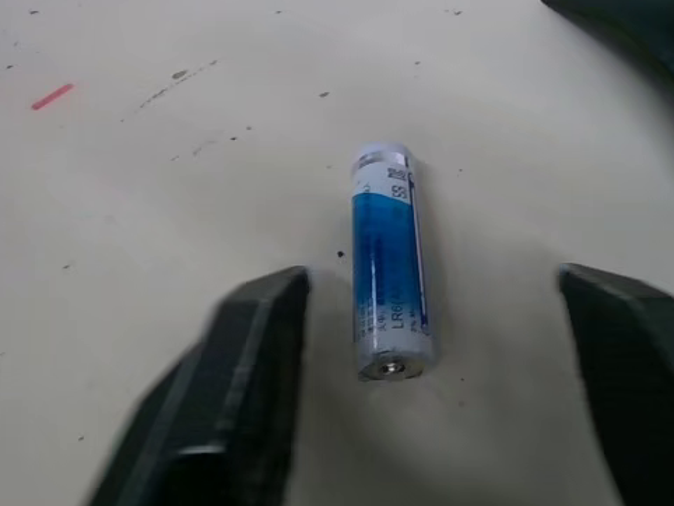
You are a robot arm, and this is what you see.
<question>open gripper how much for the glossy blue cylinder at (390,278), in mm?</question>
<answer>13 mm</answer>
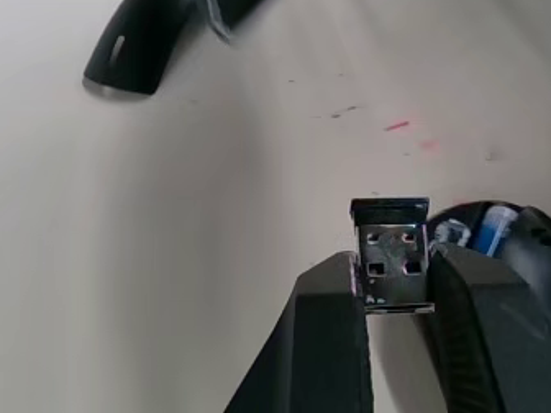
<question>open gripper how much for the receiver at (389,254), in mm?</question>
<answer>11 mm</answer>
